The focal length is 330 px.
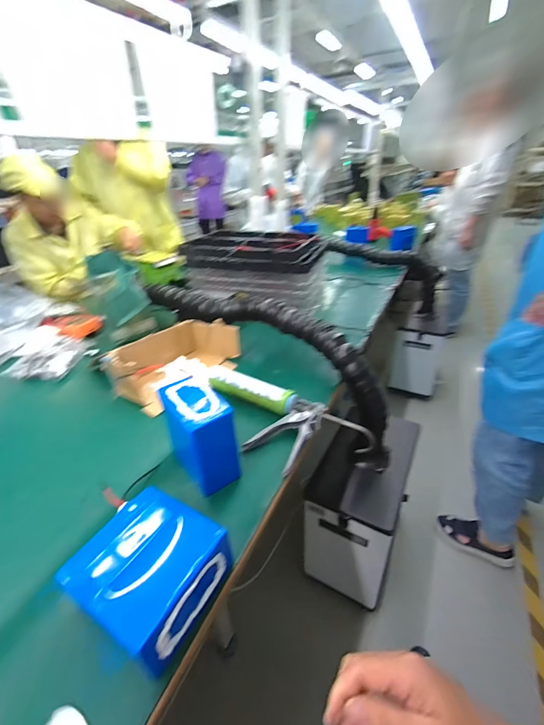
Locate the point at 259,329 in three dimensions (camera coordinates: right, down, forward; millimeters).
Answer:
(-41, -110, 1095)

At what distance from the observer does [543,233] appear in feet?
2.662

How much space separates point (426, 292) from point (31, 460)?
1.905m

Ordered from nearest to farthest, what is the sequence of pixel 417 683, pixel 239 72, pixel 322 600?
pixel 417 683 → pixel 322 600 → pixel 239 72

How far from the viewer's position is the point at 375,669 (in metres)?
0.256

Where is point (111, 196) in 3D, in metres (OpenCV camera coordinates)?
(-0.923, -0.956, 1.880)

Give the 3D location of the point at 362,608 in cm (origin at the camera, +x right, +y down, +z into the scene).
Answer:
(27.7, 75.8, 100.3)

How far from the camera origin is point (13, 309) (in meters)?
1.021

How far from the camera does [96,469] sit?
625 mm

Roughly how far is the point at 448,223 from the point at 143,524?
8.927 ft

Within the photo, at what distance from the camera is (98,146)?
1773 mm

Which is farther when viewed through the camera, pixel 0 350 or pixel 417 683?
pixel 0 350

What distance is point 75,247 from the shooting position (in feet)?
5.477

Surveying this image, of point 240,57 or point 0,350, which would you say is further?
point 240,57

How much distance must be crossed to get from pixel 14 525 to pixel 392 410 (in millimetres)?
2009

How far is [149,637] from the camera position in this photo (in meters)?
0.325

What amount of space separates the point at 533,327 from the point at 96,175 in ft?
7.309

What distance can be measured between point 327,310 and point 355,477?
2.442 ft

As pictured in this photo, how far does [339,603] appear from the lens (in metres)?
1.033

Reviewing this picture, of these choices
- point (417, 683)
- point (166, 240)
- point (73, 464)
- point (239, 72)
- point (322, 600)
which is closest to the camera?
point (417, 683)

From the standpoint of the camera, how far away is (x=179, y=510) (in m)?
0.438

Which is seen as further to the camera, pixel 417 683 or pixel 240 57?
pixel 240 57

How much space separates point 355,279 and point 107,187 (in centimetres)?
150.1
